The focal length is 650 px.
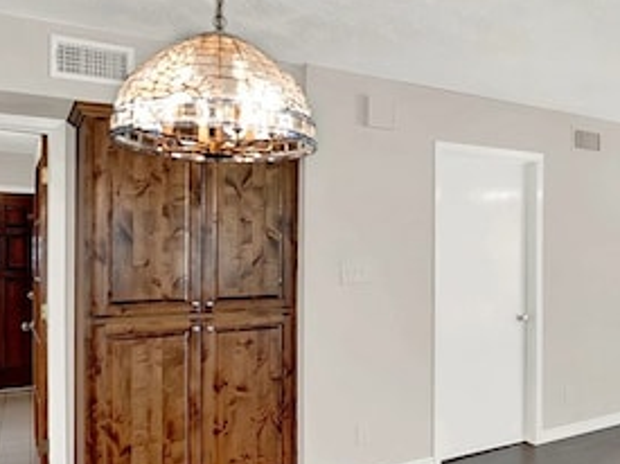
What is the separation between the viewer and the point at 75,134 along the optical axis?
157 inches

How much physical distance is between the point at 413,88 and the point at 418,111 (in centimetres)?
14

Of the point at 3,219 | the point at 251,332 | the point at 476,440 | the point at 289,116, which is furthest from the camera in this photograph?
the point at 3,219

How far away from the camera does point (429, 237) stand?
4.22 m

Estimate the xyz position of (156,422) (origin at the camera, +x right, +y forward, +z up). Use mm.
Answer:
(-746, 3635, -993)

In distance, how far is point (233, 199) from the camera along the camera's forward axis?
12.4 feet

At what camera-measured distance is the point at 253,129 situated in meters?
1.98

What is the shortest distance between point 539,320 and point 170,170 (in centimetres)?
277

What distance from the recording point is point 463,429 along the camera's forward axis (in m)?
4.51

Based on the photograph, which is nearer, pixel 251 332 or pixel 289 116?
pixel 289 116

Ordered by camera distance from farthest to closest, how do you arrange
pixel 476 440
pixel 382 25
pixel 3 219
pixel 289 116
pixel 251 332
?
pixel 3 219, pixel 476 440, pixel 251 332, pixel 382 25, pixel 289 116

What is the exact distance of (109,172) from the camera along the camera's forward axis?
3576 millimetres

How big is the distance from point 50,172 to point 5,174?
411 cm

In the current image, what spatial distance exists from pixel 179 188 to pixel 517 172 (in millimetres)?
2471

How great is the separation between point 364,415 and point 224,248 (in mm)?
1306

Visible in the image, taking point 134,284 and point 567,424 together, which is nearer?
point 134,284

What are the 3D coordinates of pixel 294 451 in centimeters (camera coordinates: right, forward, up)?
(-6, 390, -128)

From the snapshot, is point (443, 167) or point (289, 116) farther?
point (443, 167)

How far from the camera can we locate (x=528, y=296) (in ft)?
15.5

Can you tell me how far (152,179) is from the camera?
3644mm

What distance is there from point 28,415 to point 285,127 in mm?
5330

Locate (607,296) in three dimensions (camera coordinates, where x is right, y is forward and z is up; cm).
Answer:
(244, 496, -53)

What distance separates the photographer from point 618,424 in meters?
4.96
